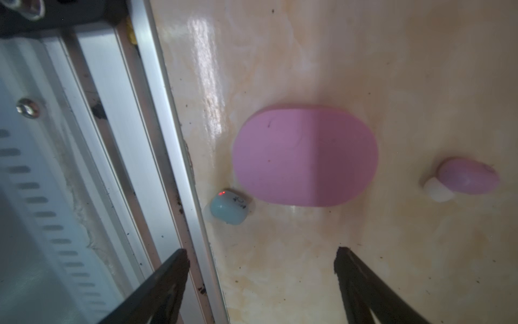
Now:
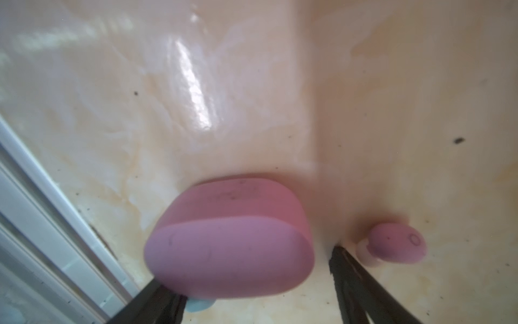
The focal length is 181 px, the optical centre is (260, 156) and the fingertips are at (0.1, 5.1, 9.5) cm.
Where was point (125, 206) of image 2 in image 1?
[223, 123]
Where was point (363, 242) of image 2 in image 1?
[429, 181]
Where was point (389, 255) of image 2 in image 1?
[456, 180]
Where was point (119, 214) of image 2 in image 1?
[215, 131]
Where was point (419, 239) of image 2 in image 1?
[493, 169]
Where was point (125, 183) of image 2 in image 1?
[233, 98]
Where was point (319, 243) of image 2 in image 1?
[386, 179]
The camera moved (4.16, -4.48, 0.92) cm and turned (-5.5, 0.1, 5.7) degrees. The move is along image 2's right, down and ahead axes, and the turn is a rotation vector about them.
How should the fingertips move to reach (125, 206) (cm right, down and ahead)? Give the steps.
Same point in image 1: (223, 123)
Lens distortion: small
Corrected for the turn = (223, 123) rotated by (5.5, -0.1, -5.7) degrees = (218, 109)
Parallax in y = 109 - 206 = -97 px
Pixels from centre = 109 - 156 = -47 px
Depth = (focal length * move down - pixels from centre * move ahead) / parallax = (181 * (-4.48) - (-47) * 0.92) / (-97) = (-810.88 - (-43.24)) / (-97) = -767.64 / (-97) = 7.9 cm
Right of the camera = (x - centre x) * depth / focal length = (125 - 260) * 7.9 / 181 = -5.9 cm
Down from the camera = (y - centre y) * depth / focal length = (206 - 156) * 7.9 / 181 = 2.2 cm
Offset = (right, down, depth) - fingertips = (-5.9, 2.2, 7.9) - (0.1, 5.1, 9.5) = (-6.0, -2.9, -1.6) cm
Between the fingers? no
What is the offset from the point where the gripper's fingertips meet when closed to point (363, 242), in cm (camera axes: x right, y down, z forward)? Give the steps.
Same point in image 1: (429, 181)
Lens distortion: small
Corrected for the turn = (429, 181) rotated by (5.5, -0.1, -5.7) degrees = (428, 147)
Parallax in y = 147 - 242 = -95 px
Pixels from centre = 147 - 156 = -9 px
Depth = (focal length * move down - pixels from centre * move ahead) / parallax = (181 * (-4.48) - (-9) * 0.92) / (-95) = (-810.88 - (-8.28)) / (-95) = -802.6 / (-95) = 8.4 cm
Right of the camera ≈ 4.8 cm
Down from the camera ≈ 3.8 cm
Offset = (right, down, depth) - fingertips = (4.8, 3.8, 8.4) - (0.1, 5.1, 9.5) = (4.7, -1.3, -1.1) cm
Between the fingers? maybe
